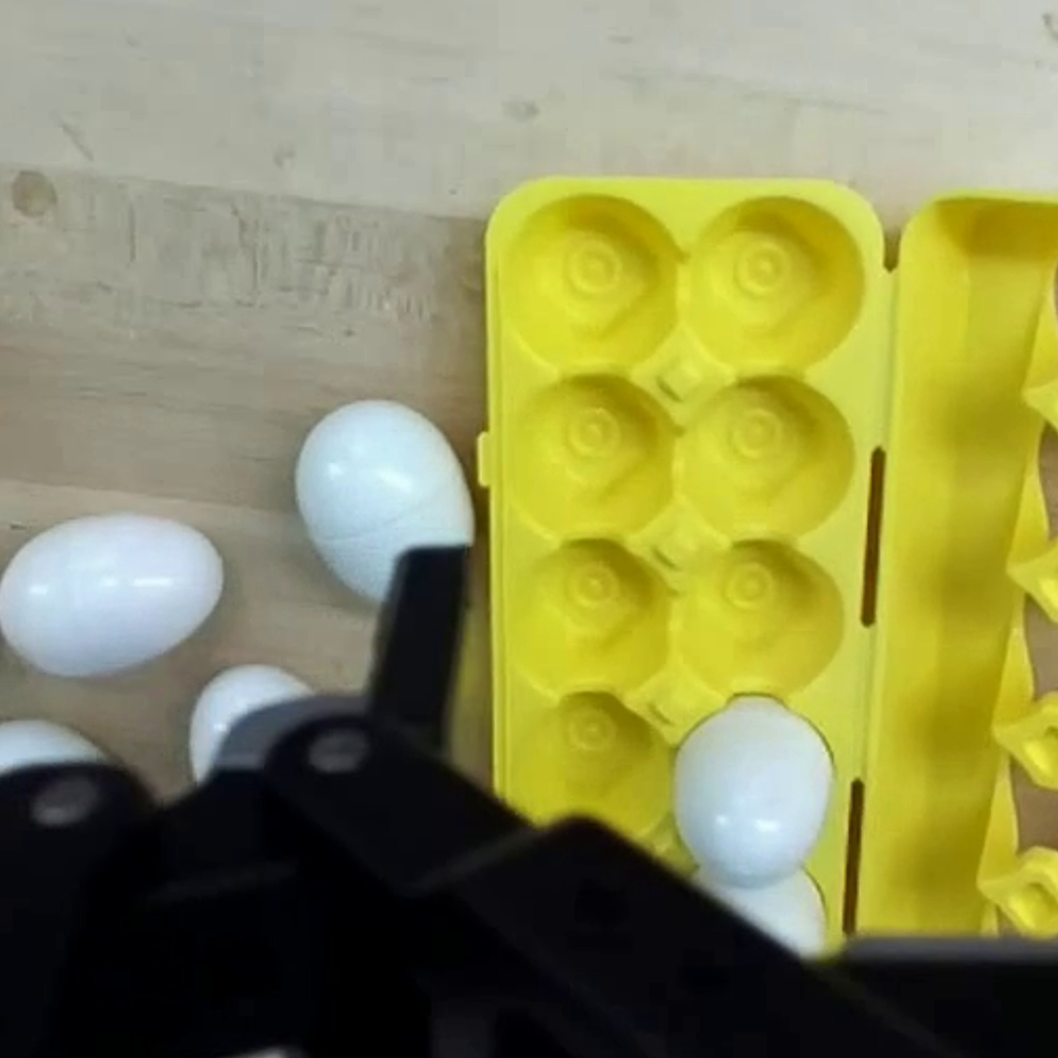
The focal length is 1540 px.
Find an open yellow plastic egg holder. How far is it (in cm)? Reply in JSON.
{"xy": [684, 489], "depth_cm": 41.8}
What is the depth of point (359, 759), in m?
0.113
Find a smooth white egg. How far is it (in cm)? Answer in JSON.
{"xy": [753, 786], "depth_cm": 41.5}
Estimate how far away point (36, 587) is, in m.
0.419
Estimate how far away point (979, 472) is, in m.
0.434
